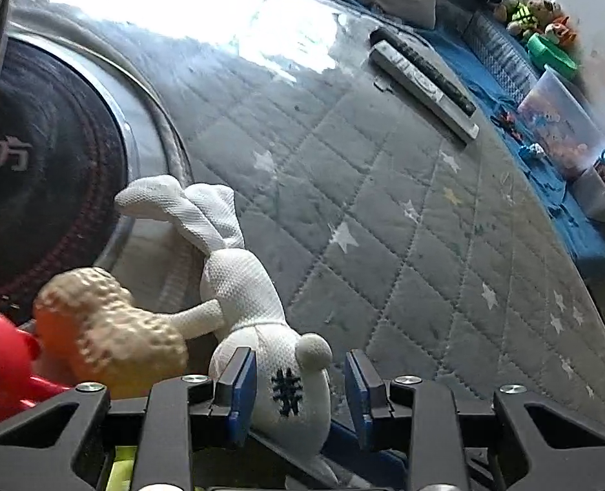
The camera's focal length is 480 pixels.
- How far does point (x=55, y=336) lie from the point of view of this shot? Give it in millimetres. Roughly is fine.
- About 167 mm.
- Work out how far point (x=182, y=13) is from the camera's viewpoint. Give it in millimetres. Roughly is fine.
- I'd estimate 382 mm.
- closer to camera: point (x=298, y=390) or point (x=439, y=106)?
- The nearer one is point (x=298, y=390).
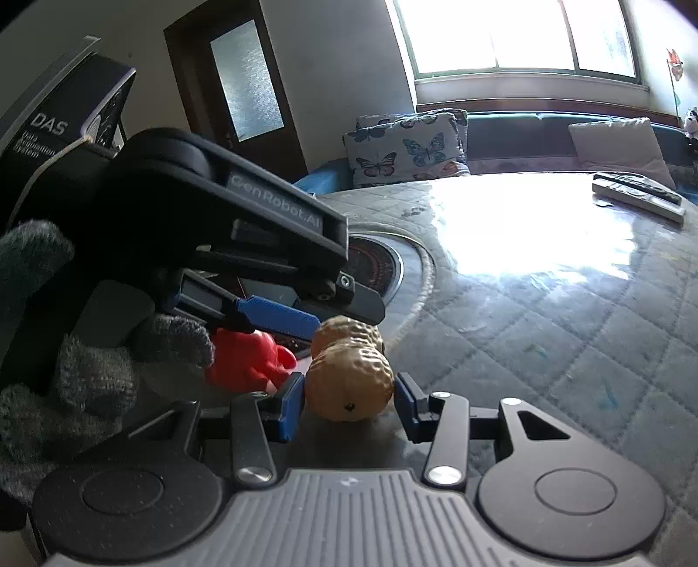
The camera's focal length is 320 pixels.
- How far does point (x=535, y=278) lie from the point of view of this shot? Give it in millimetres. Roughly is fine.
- About 235 mm.
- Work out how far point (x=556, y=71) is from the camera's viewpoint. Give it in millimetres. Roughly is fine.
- I'd estimate 1630 mm.
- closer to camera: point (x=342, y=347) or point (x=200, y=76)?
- The nearer one is point (x=342, y=347).
